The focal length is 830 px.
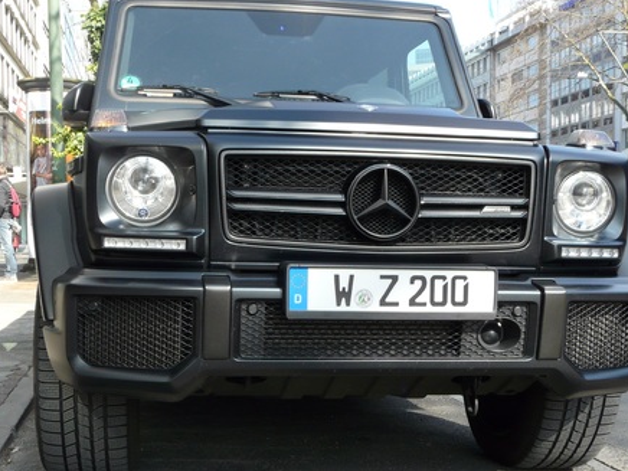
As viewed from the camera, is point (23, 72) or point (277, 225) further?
point (23, 72)

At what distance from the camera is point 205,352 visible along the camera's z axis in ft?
8.47

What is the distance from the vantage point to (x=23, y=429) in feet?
13.5

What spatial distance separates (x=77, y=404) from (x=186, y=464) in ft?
2.48

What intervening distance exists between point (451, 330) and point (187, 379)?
89 cm

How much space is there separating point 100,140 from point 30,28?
53575 mm

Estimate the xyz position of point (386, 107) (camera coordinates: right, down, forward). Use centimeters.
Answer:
(31, -54, 354)

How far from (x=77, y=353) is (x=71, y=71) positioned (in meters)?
70.6

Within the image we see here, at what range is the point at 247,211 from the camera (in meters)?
2.74

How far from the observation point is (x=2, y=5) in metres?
40.0

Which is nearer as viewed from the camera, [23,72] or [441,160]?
[441,160]

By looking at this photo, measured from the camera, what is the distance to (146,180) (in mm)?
2706

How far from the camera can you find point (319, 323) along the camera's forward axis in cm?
268

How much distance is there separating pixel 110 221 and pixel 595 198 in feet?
5.62

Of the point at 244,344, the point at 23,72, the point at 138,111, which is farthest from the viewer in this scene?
the point at 23,72

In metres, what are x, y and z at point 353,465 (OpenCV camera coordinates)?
(0.17, 1.00, 3.57)

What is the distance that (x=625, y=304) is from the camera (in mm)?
2916

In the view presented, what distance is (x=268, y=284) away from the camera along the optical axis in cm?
264

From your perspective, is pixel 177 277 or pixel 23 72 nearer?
pixel 177 277

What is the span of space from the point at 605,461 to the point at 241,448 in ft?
5.40

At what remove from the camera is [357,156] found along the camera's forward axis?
2.78 m

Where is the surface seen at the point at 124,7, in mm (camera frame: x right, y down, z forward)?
(-885, -1063, 3835)

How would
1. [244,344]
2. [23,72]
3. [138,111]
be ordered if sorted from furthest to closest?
[23,72]
[138,111]
[244,344]
